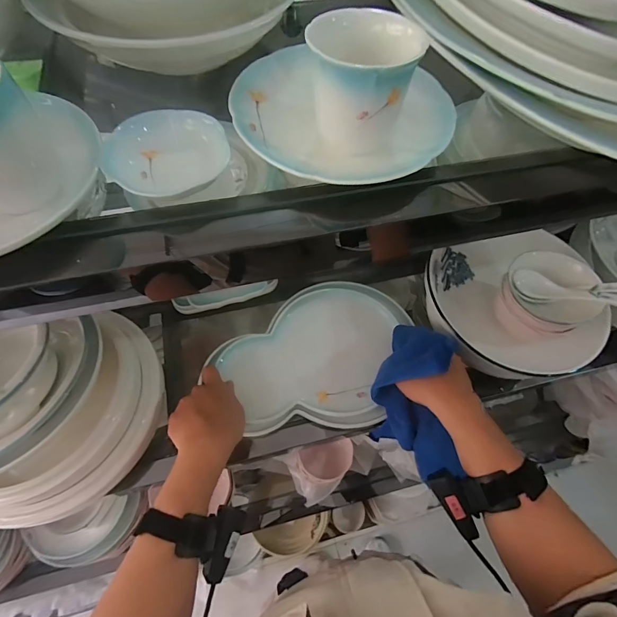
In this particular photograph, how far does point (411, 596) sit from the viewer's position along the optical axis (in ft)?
0.965

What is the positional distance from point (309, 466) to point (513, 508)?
457mm

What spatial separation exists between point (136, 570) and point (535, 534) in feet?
1.244

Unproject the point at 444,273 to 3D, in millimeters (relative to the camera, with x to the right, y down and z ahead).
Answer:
(216, -55, 576)

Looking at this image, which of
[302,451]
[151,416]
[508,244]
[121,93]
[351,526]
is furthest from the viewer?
[121,93]

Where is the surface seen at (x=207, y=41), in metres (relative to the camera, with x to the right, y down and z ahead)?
(-0.100, -0.264, 0.359)

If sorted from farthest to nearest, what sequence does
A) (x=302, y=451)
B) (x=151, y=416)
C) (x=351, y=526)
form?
(x=351, y=526) → (x=302, y=451) → (x=151, y=416)

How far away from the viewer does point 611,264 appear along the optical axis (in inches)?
23.27

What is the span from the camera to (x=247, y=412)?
20.28 inches

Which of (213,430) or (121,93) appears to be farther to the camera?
(121,93)

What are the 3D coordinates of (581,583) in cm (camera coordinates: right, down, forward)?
(24.2, 24.4, 32.2)

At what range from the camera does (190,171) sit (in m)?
0.283

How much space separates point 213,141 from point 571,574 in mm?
488

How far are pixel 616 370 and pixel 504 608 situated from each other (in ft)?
2.178

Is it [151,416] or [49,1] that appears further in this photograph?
[151,416]

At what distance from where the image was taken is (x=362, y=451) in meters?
0.820

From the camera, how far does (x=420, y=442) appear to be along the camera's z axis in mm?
498

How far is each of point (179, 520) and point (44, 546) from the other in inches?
19.54

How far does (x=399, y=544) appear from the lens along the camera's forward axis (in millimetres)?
1274

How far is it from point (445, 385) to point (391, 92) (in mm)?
315

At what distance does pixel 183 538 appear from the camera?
0.352 m

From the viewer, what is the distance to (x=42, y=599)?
3.305 feet

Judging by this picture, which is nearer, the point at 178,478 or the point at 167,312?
the point at 178,478
